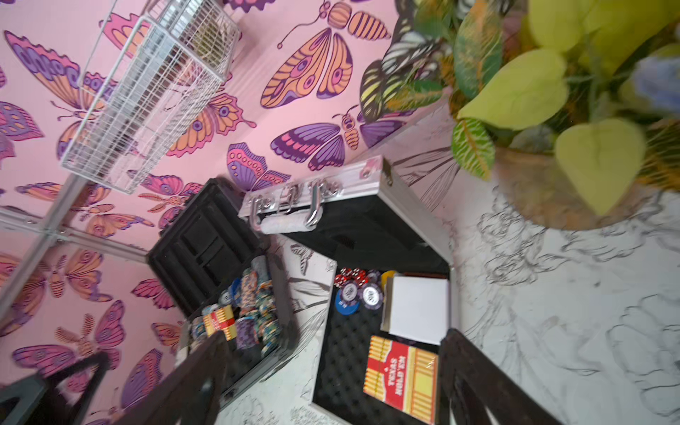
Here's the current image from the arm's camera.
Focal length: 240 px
Check which of the spot at (395,50) and the spot at (235,104) is farther from the camera.
Answer:
the spot at (235,104)
Is the distance from the camera to the spot at (120,143) smaller than the distance from the camera to the spot at (313,183)? Write 1 for yes and 0 for no.
Answer:
0
camera distance: the spot at (345,335) less than the spot at (249,271)? Write 1 for yes and 0 for no.
Answer:
1
What's the distance to the spot at (101,22) from the camera position?
Answer:
368 millimetres
How far is the spot at (249,271) located from the spot at (313,183)?
Answer:
414 millimetres
